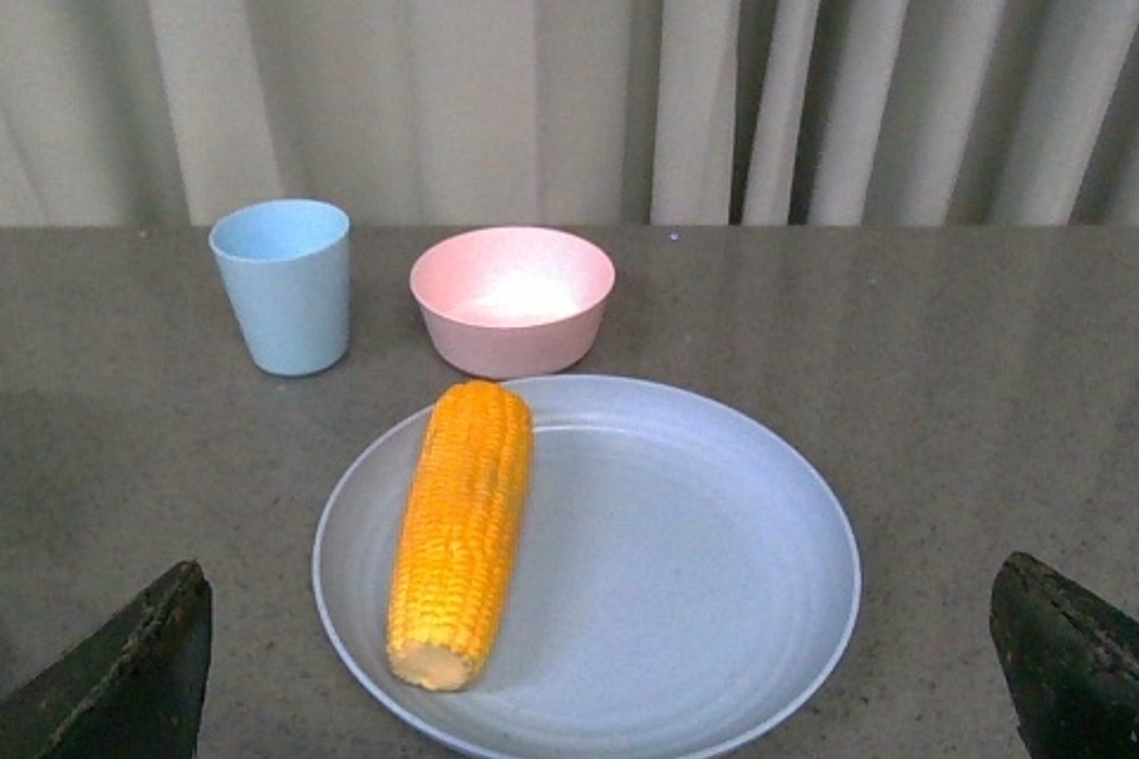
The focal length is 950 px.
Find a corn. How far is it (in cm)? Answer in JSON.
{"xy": [463, 530], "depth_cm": 37.6}
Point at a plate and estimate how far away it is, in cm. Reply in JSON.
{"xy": [710, 598], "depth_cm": 39.7}
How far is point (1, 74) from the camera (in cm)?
65.9
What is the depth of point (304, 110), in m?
0.691
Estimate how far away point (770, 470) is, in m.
0.435
